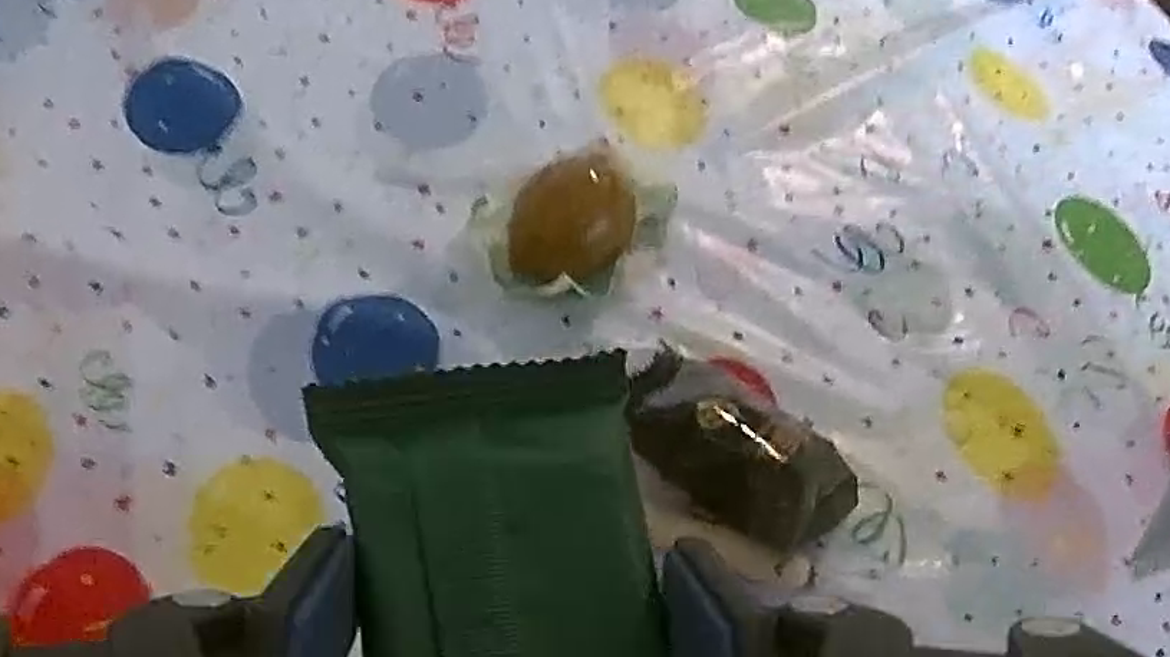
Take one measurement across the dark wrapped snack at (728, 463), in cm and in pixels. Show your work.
Real size ~ 3.7 cm
Edges: (694, 513), (770, 404)
Size in pixels = sqrt((770 - 694)**2 + (513 - 404)**2) = 133 px
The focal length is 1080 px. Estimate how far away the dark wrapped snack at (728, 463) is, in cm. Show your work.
Distance = focal length * real size / size in pixels = 1080 * 3.7 / 133 = 30.0 cm
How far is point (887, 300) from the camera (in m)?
0.36
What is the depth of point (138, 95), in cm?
37.7
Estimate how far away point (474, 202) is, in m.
0.36
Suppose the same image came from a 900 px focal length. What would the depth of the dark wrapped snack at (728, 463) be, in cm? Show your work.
Distance = focal length * real size / size in pixels = 900 * 3.7 / 133 = 25.0 cm
